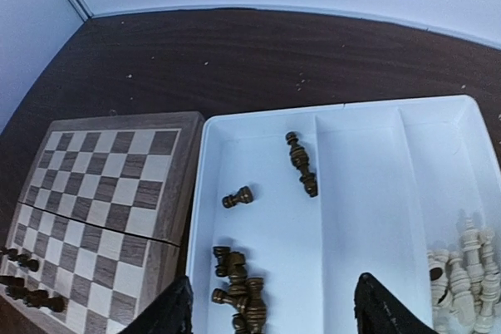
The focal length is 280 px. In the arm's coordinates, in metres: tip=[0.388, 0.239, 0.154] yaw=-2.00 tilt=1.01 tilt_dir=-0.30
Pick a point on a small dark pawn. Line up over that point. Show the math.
Small dark pawn: at (244, 196)
Going straight down, the gripper lands at: (308, 297)
Error right in the image ≈ -0.051 m
Error up in the image ≈ 0.090 m
Image right, in the arm's axes = (cos(yaw), sin(yaw)) = (cos(-2.00), sin(-2.00)) = (-0.416, -0.909)
Image up, in the arm's axes = (-sin(yaw), cos(yaw)) = (0.909, -0.416)
Move = error right * image right + error up * image up = -0.051 * (-0.416, -0.909) + 0.090 * (0.909, -0.416) = (0.103, 0.009) m
Goal = tip + move = (0.388, 0.239) + (0.103, 0.009) = (0.491, 0.248) m
Distance to move = sqrt(0.103^2 + 0.009^2) = 0.103 m
Lined up before moving (within 0.02 m)? 0.103 >= 0.02, so no
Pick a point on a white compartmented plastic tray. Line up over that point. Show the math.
White compartmented plastic tray: at (407, 167)
Going straight down, the gripper lands at: (308, 297)
Error right in the image ≈ 0.096 m
Error up in the image ≈ 0.100 m
Image right, in the arm's axes = (cos(yaw), sin(yaw)) = (cos(-2.00), sin(-2.00)) = (-0.416, -0.909)
Image up, in the arm's axes = (-sin(yaw), cos(yaw)) = (0.909, -0.416)
Move = error right * image right + error up * image up = 0.096 * (-0.416, -0.909) + 0.100 * (0.909, -0.416) = (0.051, -0.129) m
Goal = tip + move = (0.388, 0.239) + (0.051, -0.129) = (0.439, 0.110) m
Distance to move = sqrt(0.051^2 + (-0.129)^2) = 0.139 m
Lined up before moving (within 0.02 m)? 0.139 >= 0.02, so no
